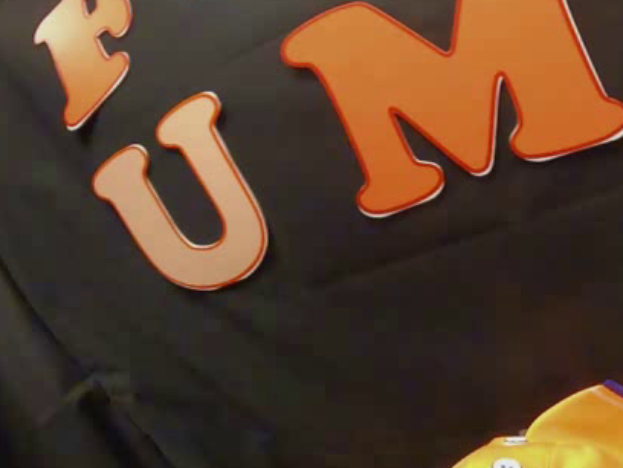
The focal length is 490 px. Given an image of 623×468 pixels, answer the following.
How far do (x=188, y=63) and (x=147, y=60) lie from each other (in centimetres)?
9.5

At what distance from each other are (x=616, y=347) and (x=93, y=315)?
3.374ft

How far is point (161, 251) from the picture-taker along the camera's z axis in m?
0.857

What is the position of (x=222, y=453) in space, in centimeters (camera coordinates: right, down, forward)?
(-24.1, 54.5, 101.3)

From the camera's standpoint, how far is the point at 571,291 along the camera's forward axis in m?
0.612

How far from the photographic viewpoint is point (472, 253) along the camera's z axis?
2.129 feet

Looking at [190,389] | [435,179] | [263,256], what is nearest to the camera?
[435,179]

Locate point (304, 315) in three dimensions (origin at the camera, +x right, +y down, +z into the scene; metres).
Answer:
(-0.014, 0.149, 0.794)

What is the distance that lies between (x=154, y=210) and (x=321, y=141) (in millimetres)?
340

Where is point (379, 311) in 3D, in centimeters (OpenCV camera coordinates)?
(10.2, 13.4, 73.9)

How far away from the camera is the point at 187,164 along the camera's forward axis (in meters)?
0.768

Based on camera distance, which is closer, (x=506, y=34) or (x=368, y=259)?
(x=506, y=34)

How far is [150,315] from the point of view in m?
0.937

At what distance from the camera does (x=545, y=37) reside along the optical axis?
50.9 centimetres

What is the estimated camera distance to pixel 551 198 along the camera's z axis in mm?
581

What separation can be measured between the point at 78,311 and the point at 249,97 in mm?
640

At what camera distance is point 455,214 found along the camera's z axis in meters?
0.639

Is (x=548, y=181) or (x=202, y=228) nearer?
(x=548, y=181)

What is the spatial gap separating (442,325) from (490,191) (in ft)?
0.808

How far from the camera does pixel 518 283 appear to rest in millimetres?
640

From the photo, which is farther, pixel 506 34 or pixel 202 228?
pixel 202 228

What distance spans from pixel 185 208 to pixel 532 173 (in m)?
0.536

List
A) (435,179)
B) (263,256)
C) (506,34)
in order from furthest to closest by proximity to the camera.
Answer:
(263,256) → (435,179) → (506,34)
